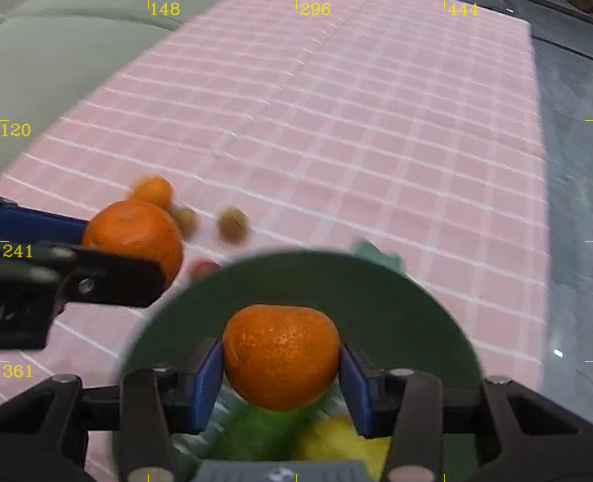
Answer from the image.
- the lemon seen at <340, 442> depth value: 8.1 inches
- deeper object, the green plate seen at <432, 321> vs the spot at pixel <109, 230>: The green plate seen at <432, 321>
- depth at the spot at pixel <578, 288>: 32.3 inches
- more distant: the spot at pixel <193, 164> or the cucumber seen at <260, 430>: The spot at pixel <193, 164>
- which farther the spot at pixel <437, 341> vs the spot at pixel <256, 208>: The spot at pixel <256, 208>
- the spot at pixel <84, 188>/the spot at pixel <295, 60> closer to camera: The spot at pixel <84, 188>
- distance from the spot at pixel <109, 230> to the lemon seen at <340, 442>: 5.9 inches
